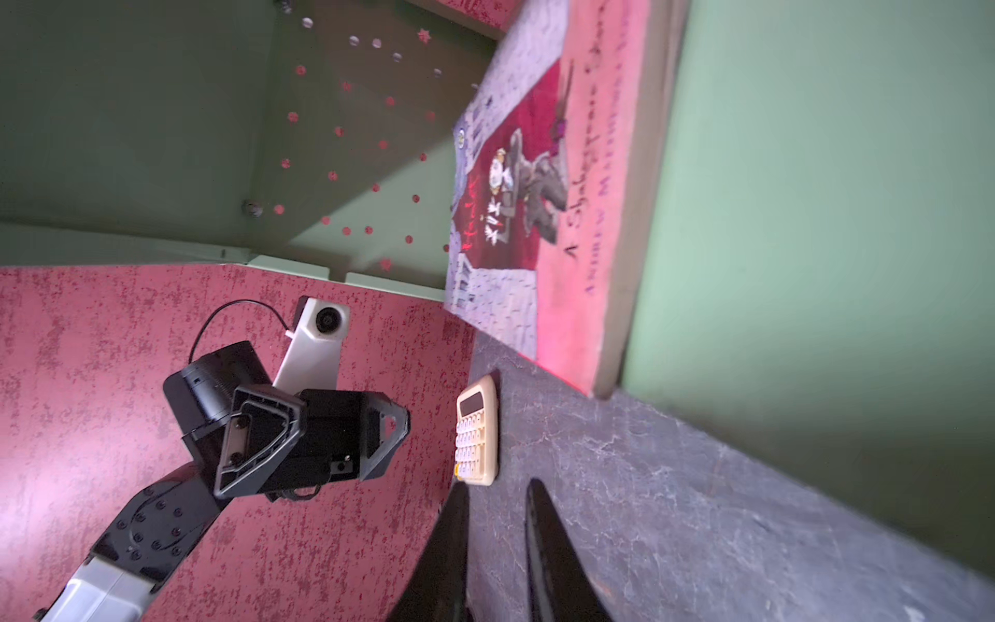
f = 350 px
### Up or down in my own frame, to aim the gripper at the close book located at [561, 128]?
up

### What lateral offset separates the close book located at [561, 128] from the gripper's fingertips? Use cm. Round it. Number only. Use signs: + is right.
2

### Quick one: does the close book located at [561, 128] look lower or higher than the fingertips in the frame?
higher

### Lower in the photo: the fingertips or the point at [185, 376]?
the fingertips

